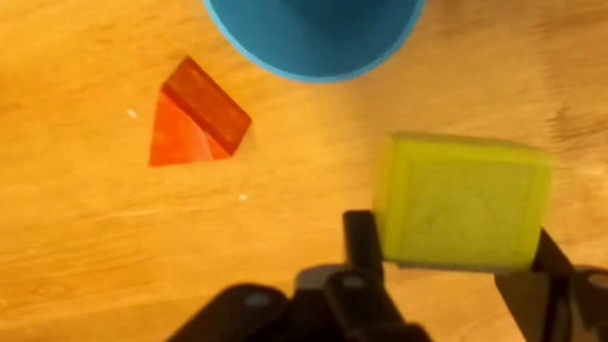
How far is the point at (566, 9) beyond the point at (417, 190) as seen from the camera? Reply in plain English. Answer: Close to 0.135 metres.
Does the point at (136, 327) or the point at (562, 294) sit farther from the camera? Reply in plain English. Answer: The point at (136, 327) is deeper.
How far does the camera sit from the point at (345, 205)? Reply in plain English. Answer: It's 0.357 metres away.
